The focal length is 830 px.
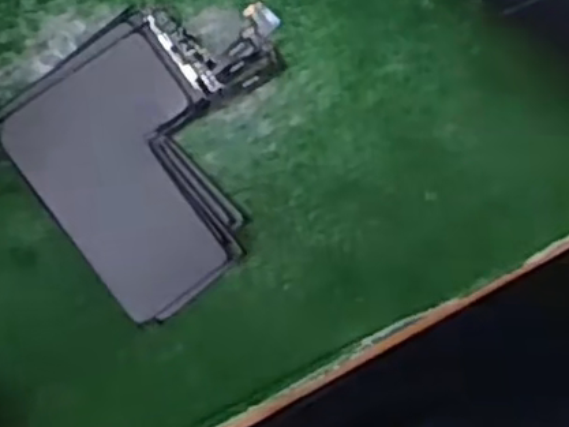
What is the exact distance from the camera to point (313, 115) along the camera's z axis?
0.944 feet

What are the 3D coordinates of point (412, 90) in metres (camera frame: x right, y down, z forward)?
(0.046, -0.044, 0.289)

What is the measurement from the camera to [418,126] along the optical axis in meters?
0.289

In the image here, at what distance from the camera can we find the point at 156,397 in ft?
0.940

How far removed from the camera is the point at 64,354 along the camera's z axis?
28.5cm

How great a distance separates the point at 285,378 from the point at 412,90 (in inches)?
4.29

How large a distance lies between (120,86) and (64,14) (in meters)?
0.043

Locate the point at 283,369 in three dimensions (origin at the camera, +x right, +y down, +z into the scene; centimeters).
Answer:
(0.0, 5.2, 28.7)

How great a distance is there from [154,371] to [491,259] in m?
0.123

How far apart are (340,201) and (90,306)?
9.1 centimetres

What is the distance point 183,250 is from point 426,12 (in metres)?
0.119

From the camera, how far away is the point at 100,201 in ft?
0.849

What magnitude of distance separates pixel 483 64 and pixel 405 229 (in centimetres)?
6.5

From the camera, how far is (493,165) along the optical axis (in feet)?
0.949

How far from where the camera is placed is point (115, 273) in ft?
0.850

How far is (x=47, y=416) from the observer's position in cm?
28.5

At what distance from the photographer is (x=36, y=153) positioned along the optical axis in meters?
0.256

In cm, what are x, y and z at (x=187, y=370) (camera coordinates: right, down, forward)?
(-3.2, 5.2, 28.7)
